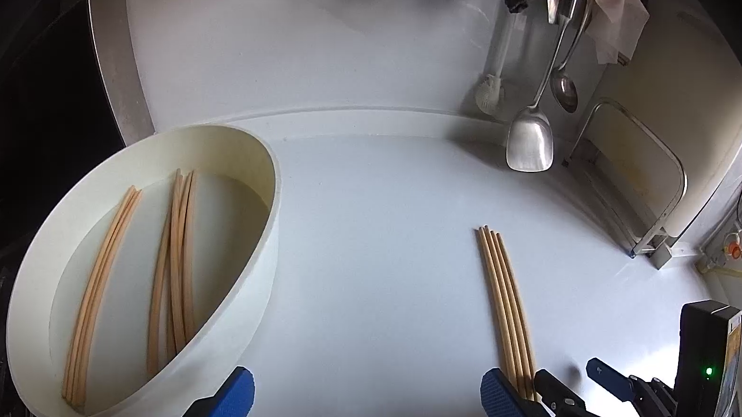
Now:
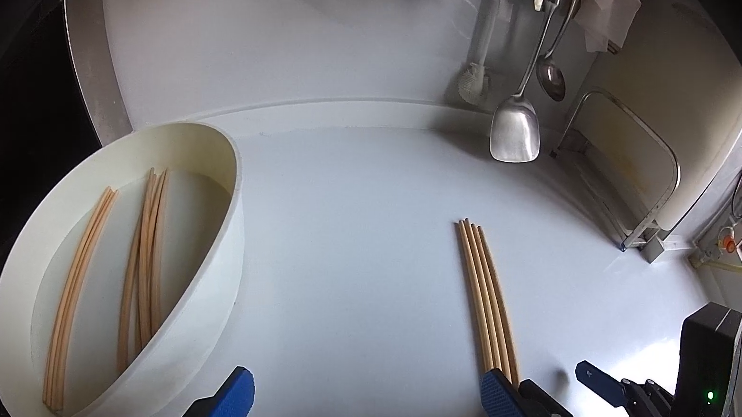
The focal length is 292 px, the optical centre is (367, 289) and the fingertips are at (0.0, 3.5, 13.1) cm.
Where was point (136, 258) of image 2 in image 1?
[166, 257]
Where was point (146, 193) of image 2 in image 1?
[173, 194]
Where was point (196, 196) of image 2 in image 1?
[225, 198]
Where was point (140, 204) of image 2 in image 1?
[167, 204]
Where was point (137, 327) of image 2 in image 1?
[169, 324]
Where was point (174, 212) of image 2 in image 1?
[202, 213]
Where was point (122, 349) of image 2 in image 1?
[152, 345]
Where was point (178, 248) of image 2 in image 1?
[209, 248]
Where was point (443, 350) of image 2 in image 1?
[465, 349]
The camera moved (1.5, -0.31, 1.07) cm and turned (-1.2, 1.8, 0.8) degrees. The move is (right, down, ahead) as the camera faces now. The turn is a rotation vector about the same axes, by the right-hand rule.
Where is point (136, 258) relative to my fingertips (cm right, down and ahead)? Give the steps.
Match in image 1: (166, 257)
Lens distortion: too large to triangulate
Estimated depth ≈ 18.2 cm
Right of the camera ≈ -18.8 cm
Down from the camera ≈ -2.5 cm
Offset = (right, down, depth) - fingertips = (-18.8, -2.5, 18.2) - (0.0, 3.5, 13.1) = (-18.8, -6.0, 5.1) cm
Would closing now pinch that exact spot? no
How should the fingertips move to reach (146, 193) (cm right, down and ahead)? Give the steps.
Match in image 1: (173, 194)
Lens distortion: too large to triangulate
Estimated depth ≈ 21.1 cm
Right of the camera ≈ -21.4 cm
Down from the camera ≈ -9.3 cm
Offset = (right, down, depth) - fingertips = (-21.4, -9.3, 21.1) - (0.0, 3.5, 13.1) = (-21.4, -12.8, 8.0) cm
Would closing now pinch that exact spot? no
